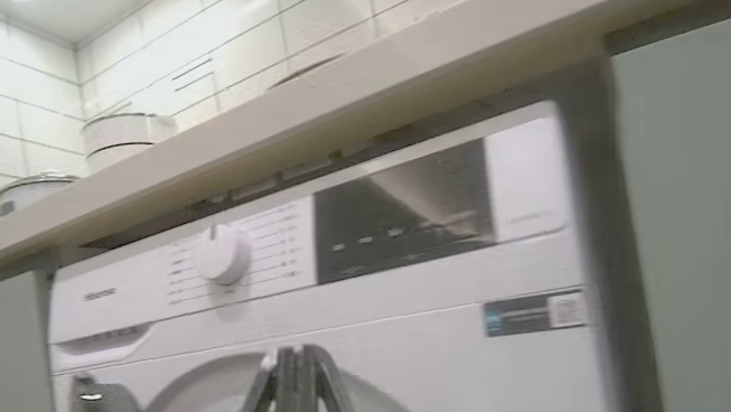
distance camera to the spot at pixel (259, 265):
496 mm
the spot at pixel (76, 223) depth from viewpoint:
565 mm
the spot at pixel (532, 359) depth estimate:
396 mm
measured depth of the spot at pixel (100, 52):
1172 mm
range to the spot at pixel (553, 44):
405 mm
the spot at pixel (13, 156)/the spot at pixel (367, 290) farther from lens:
the spot at pixel (13, 156)
